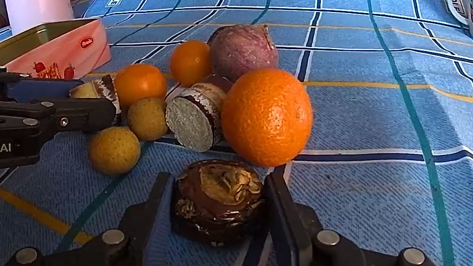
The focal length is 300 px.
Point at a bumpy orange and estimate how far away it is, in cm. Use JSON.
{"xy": [266, 110], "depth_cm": 12.5}
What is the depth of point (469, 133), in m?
0.132
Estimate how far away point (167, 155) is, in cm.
15.9
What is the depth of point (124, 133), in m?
0.146
